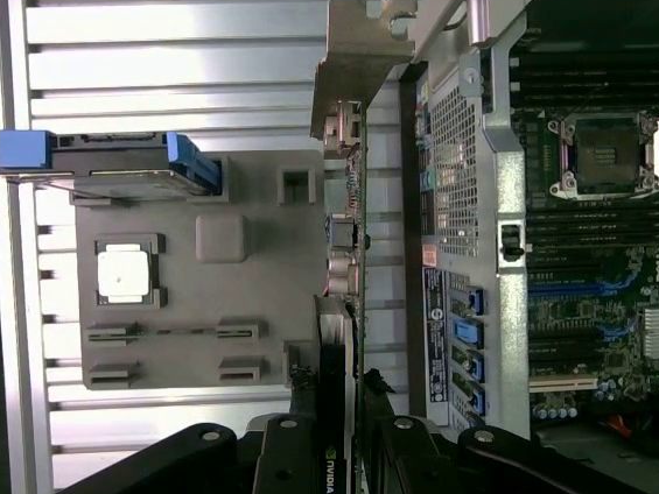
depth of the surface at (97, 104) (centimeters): 40
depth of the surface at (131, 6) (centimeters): 40
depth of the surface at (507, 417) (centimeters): 25
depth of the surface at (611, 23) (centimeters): 35
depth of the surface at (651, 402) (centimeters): 40
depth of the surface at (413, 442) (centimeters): 10
